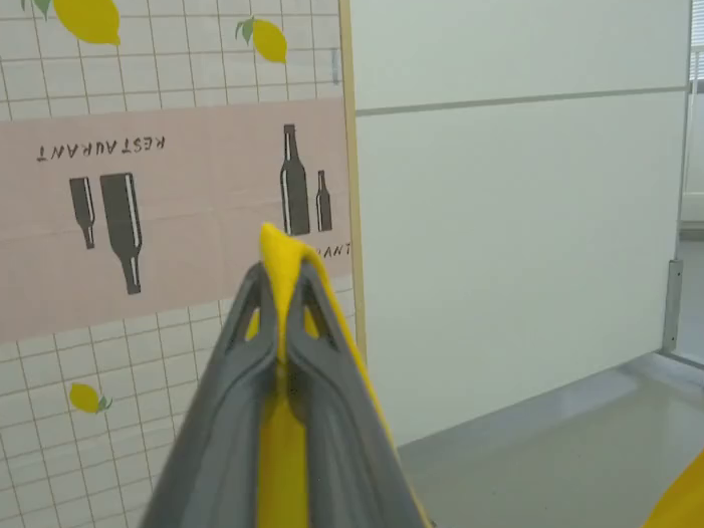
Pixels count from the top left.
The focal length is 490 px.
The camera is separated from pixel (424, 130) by 111.6 centimeters.
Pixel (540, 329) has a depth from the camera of 145.9 centimeters.
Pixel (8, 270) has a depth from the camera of 59.7 centimeters.
